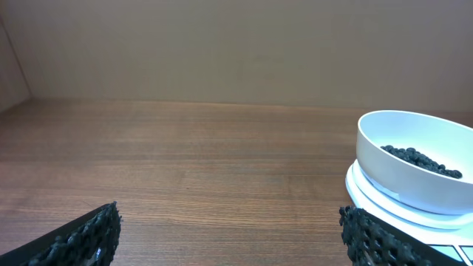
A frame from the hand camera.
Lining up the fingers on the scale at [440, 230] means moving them 229 millimeters right and 142 millimeters down.
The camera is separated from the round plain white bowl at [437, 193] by 237 millimeters.
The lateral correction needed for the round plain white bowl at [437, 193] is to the right.
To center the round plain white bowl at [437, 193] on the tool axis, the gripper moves 201 millimeters right and 85 millimeters down.
